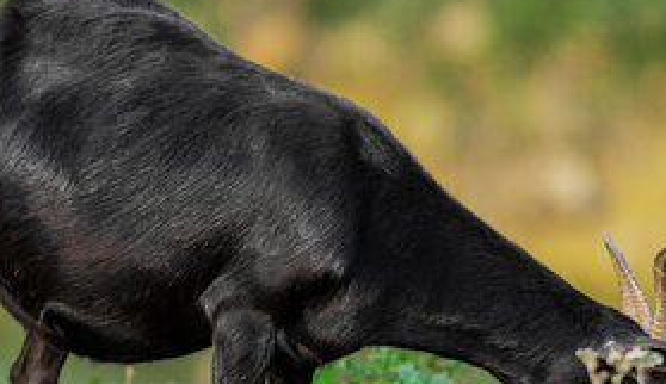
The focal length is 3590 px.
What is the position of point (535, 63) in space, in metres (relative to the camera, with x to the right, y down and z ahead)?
(1.76, -1.12, 31.23)

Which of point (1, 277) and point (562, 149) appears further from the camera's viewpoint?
point (562, 149)

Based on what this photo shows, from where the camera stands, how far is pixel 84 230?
11.0m

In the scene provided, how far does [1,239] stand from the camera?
447 inches

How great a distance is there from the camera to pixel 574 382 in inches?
415

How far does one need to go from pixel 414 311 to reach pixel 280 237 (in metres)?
0.48

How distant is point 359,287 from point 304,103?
72cm

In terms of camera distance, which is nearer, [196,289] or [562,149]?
[196,289]

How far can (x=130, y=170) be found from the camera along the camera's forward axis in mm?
10954

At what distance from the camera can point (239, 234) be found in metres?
10.6

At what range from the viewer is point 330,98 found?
11030 millimetres

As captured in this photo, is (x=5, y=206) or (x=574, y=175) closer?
(x=5, y=206)

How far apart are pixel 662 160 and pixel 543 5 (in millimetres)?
1790

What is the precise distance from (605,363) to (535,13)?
2105 cm

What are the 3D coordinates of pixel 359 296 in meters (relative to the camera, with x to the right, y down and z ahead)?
(0.08, 0.31, 10.51)

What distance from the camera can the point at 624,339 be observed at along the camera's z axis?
34.5 ft

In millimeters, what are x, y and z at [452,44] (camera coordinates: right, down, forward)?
(1032, -1280, 31090)

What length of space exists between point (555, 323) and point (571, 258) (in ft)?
62.1

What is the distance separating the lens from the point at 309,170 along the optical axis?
34.7ft

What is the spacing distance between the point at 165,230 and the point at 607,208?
19810mm

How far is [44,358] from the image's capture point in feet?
41.0
